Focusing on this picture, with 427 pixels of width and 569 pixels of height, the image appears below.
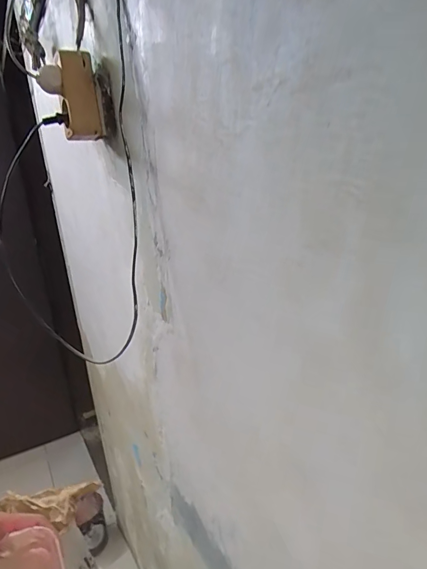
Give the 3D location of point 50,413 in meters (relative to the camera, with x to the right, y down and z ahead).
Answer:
(-0.911, 0.720, 2.121)

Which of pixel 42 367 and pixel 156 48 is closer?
pixel 156 48

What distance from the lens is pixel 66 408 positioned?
2131 mm

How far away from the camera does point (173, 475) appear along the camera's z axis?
2.249 feet

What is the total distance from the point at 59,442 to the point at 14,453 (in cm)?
22.0

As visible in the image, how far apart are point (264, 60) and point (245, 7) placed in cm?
4.5

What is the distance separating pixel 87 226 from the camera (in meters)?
0.810

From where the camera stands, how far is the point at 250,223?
1.001 ft

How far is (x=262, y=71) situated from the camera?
0.256 meters

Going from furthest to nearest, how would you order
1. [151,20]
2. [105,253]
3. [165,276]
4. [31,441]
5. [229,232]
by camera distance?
1. [31,441]
2. [105,253]
3. [165,276]
4. [151,20]
5. [229,232]

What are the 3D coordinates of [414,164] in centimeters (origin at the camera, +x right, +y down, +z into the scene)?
(11.3, -6.7, 21.2)

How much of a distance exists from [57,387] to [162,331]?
190.4 centimetres

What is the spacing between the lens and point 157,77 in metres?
0.391

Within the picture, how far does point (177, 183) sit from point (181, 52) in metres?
0.118

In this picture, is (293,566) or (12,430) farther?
(12,430)

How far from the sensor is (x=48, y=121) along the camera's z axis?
51.2 centimetres

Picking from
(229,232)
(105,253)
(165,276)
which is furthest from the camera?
(105,253)

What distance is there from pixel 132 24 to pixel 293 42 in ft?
0.874

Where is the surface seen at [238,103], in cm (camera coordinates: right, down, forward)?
(1.9, -13.7, 28.8)

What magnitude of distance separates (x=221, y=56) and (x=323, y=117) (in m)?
0.107

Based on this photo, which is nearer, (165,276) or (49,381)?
(165,276)

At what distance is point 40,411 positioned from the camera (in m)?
2.116

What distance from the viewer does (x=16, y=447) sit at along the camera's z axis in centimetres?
201.1
